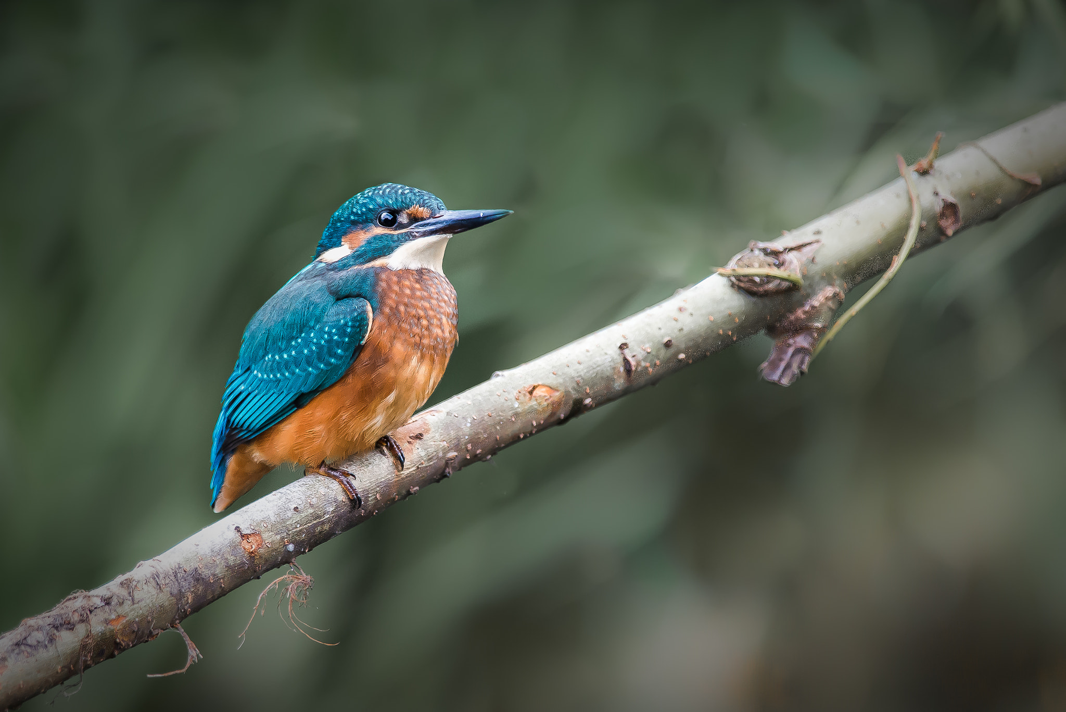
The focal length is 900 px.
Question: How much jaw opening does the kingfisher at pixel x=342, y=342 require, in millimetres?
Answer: About 56 millimetres.

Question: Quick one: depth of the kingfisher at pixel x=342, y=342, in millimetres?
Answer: I'd say 268 millimetres.

